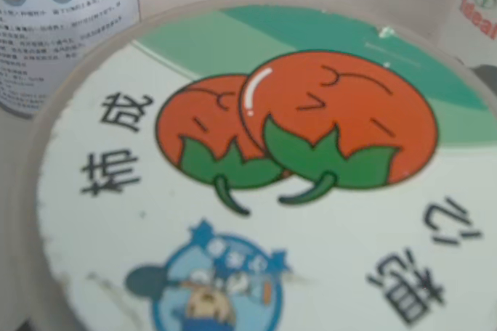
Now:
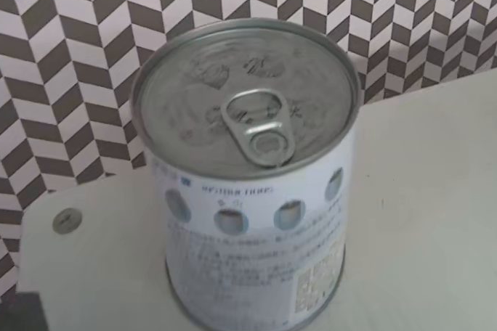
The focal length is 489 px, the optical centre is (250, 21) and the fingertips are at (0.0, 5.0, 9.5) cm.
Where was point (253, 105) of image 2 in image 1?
out of view
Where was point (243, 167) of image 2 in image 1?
out of view
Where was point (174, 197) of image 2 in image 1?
out of view
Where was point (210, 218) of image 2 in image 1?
out of view
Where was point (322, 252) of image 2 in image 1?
[101, 38]
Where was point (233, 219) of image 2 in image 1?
out of view
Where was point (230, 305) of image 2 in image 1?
[27, 82]
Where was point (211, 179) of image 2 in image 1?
out of view
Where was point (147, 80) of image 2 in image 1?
out of view
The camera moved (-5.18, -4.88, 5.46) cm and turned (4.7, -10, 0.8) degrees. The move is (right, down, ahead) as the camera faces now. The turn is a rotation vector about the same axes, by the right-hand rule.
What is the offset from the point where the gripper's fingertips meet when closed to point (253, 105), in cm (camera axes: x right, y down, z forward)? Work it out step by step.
Same point in image 1: out of view, so can't triangulate
Estimated depth ≈ 15.5 cm
Right of the camera ≈ 0.1 cm
Down from the camera ≈ 2.5 cm
Offset = (right, down, depth) - fingertips = (0.1, 2.5, 15.5) - (0.0, 5.0, 9.5) = (0.1, -2.5, 6.0) cm
Would closing now pinch that exact spot? no
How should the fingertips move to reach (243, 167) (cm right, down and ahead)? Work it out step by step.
Same point in image 1: out of view, so can't triangulate
Estimated depth ≈ 13.6 cm
Right of the camera ≈ -0.2 cm
Down from the camera ≈ 3.8 cm
Offset = (right, down, depth) - fingertips = (-0.2, 3.8, 13.6) - (0.0, 5.0, 9.5) = (-0.2, -1.2, 4.1) cm
Would closing now pinch that exact spot? no
